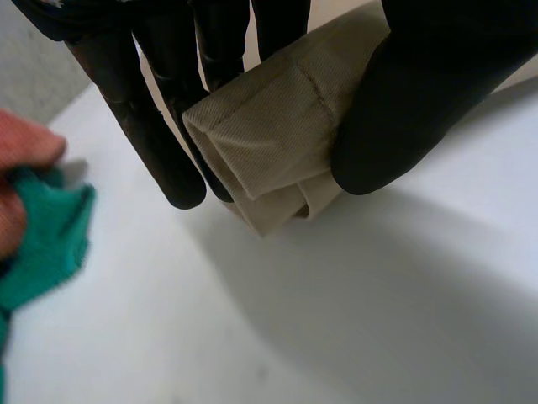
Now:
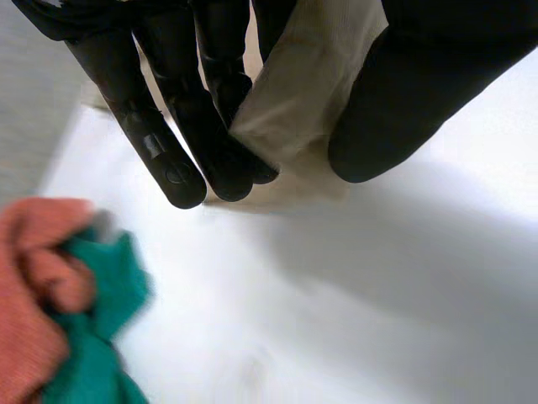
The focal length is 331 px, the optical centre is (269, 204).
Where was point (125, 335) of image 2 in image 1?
[31, 313]
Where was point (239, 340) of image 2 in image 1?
[158, 372]
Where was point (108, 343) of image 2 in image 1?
[7, 317]
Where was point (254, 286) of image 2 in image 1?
[208, 301]
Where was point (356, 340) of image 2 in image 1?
out of view
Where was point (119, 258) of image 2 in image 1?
[67, 214]
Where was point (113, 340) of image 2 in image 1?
[15, 314]
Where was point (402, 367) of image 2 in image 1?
out of view
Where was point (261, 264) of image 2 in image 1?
[229, 273]
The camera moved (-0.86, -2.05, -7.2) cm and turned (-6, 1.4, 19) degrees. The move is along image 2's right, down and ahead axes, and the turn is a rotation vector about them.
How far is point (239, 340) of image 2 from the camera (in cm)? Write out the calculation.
Same point in image 1: (158, 372)
Lens distortion: small
With the camera's turn undone = (158, 372) rotated by (6, -1.4, -19) degrees = (208, 358)
Parallax in x = 208 − 239 = -31 px
Pixels from centre = 208 − 269 = -61 px
Depth = (focal length × move right − pixels from centre × move ahead) ÷ parallax = (331 × (-0.86) − (-61) × (-7.2)) ÷ (-31) = (-284.66 − 439.2) ÷ (-31) = -723.86 ÷ (-31) = 23.4 cm
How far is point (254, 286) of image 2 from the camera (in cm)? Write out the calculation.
Same point in image 1: (208, 301)
Lens distortion: small
With the camera's turn undone = (208, 301) rotated by (6, -1.4, -19) degrees = (230, 281)
Parallax in x = 230 − 254 = -24 px
Pixels from centre = 230 − 269 = -39 px
Depth = (focal length × move right − pixels from centre × move ahead) ÷ parallax = (331 × (-0.86) − (-39) × (-7.2)) ÷ (-24) = (-284.66 − 280.8) ÷ (-24) = -565.46 ÷ (-24) = 23.6 cm
